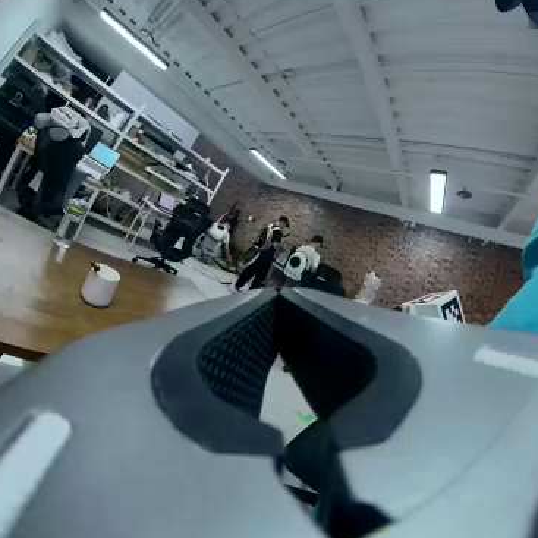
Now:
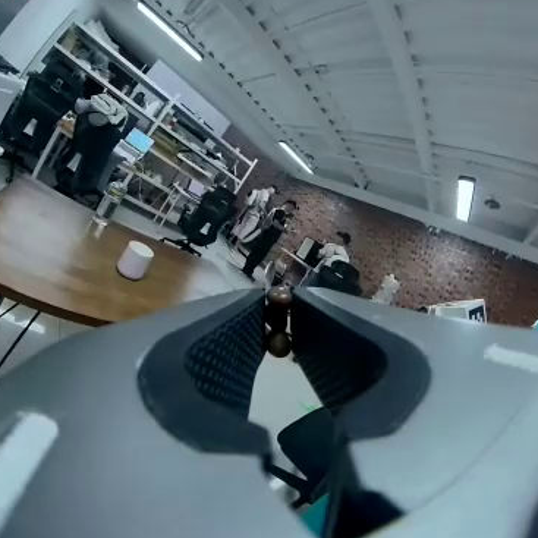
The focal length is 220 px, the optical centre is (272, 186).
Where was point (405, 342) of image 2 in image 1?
on the gripper
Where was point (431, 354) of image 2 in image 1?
on the gripper
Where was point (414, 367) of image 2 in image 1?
on the gripper
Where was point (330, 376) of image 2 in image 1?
on the gripper
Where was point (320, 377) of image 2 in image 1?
on the gripper
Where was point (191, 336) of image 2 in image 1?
on the gripper
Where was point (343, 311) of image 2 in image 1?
on the gripper
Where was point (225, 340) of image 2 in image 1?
on the gripper
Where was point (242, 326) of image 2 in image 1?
on the gripper
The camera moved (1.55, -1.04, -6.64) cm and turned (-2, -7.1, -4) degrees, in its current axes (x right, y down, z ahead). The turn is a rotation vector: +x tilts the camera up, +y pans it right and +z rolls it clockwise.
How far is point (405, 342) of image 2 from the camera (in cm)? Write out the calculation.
In image 1: it moves with the camera, so can't triangulate
Depth by eye ≈ 5.2 cm
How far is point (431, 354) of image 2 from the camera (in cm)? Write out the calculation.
In image 1: it moves with the camera, so can't triangulate
Depth by eye ≈ 4.5 cm
